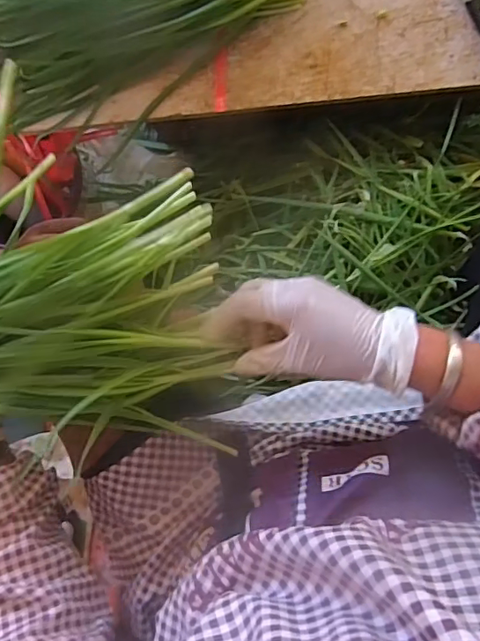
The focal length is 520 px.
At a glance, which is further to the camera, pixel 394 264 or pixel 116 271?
pixel 394 264

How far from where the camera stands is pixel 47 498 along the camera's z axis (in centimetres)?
45.3

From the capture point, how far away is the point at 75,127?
647mm

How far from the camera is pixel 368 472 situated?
39.0cm

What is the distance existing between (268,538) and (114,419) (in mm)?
176

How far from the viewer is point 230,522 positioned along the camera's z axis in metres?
0.426

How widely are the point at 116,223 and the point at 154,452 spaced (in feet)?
0.720

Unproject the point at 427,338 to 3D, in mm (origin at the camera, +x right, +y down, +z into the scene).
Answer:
(130, 12, 367)

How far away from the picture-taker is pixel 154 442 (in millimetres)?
470

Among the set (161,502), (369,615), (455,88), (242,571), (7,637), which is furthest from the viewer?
(455,88)

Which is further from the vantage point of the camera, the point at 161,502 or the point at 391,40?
the point at 391,40

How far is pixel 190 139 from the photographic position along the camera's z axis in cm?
76.7

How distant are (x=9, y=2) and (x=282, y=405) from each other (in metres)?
0.575

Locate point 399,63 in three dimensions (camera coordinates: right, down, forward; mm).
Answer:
(182, -295, 596)

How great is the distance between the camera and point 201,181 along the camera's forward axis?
762mm

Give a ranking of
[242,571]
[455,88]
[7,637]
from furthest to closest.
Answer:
1. [455,88]
2. [7,637]
3. [242,571]

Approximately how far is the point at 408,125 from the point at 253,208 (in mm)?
225

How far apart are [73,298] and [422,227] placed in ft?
1.314

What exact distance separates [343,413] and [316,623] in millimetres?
261

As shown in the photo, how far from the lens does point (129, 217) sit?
349 mm

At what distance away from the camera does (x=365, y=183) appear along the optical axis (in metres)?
0.625

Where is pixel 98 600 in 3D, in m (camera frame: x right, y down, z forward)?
(-0.118, 0.231, 0.431)

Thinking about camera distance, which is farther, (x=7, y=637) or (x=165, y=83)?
(x=165, y=83)
